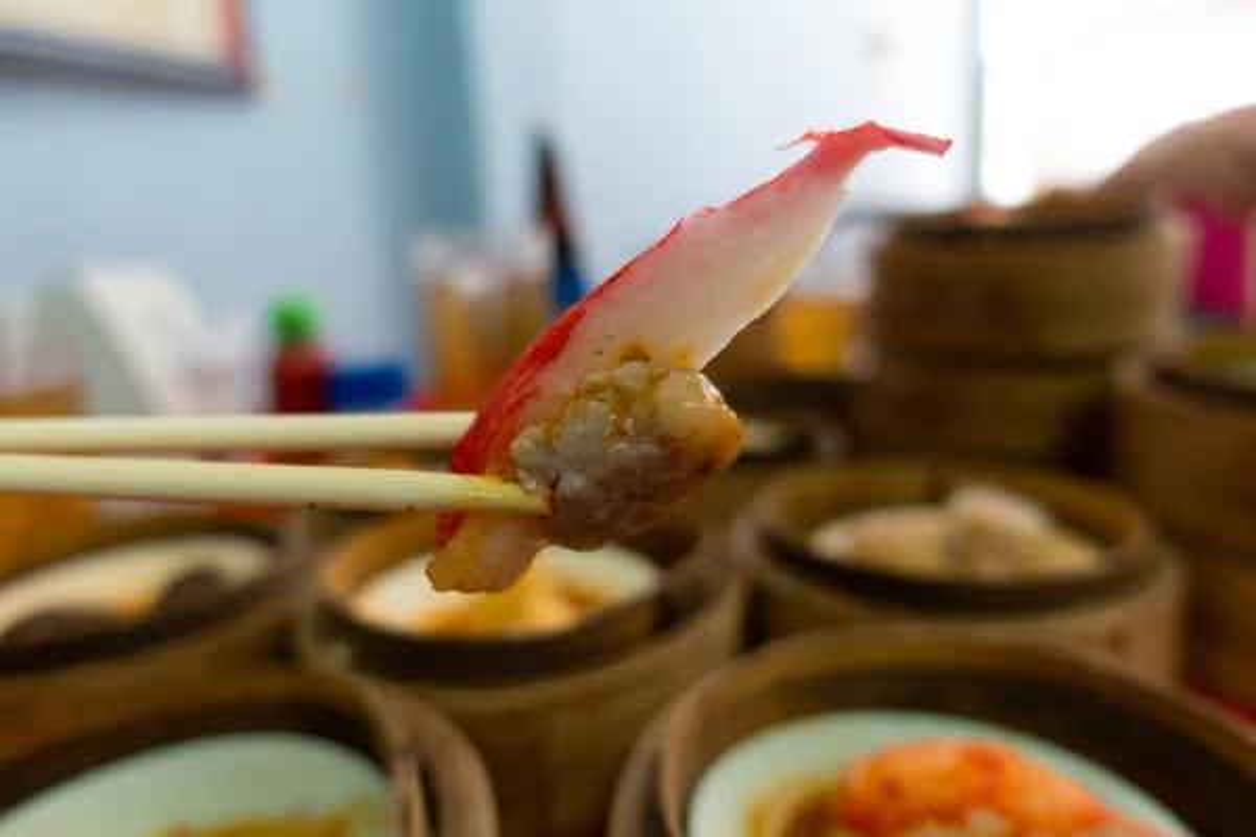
The white ceramic plate at x=564, y=563 appears at a camera distance of 46.7 centimeters.
Measured in 3D, the distance from the white ceramic plate at x=564, y=563 to the bamboo steamer rim at x=574, y=679 is 9.0 centimeters.
The bamboo steamer basket at x=974, y=607 and the surface at x=892, y=549 sit about 5.3 centimeters from each other.
Compared with the bamboo steamer basket at x=974, y=607, the surface at x=1194, y=662 is farther from the lens by 7.6 centimeters.
The segment joining the surface at x=1194, y=662 and the surface at x=568, y=672 has a length of 23.0 centimeters.
Checking the surface at x=922, y=354 against the bamboo steamer rim at x=574, y=679, the one with less depth is the bamboo steamer rim at x=574, y=679.
